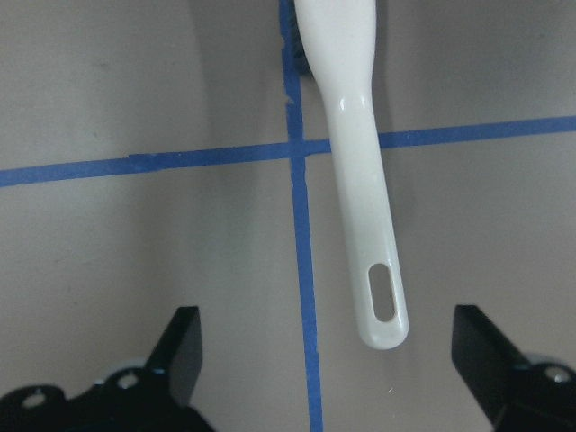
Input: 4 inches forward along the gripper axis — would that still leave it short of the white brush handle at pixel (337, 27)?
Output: no
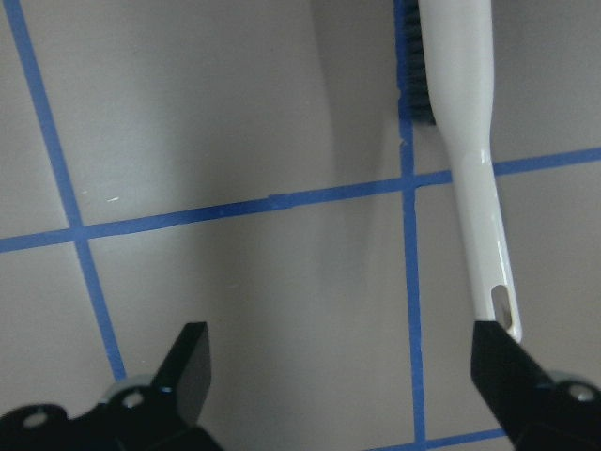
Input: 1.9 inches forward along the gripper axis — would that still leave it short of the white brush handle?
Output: yes
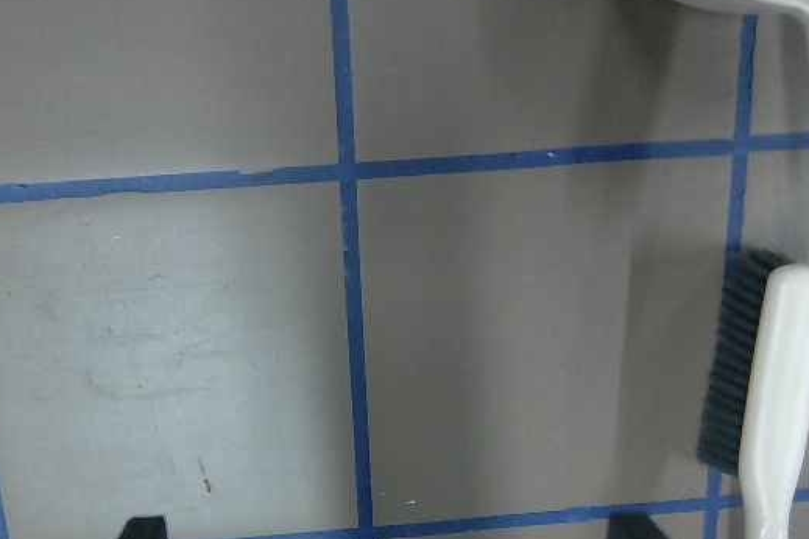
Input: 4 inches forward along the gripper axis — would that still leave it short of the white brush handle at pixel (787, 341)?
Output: yes
